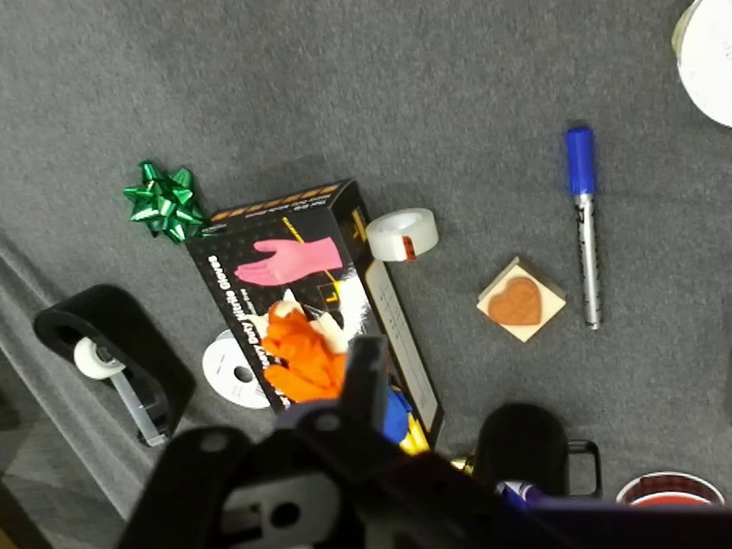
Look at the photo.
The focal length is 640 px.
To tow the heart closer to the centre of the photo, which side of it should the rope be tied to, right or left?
left
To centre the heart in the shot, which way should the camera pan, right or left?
right
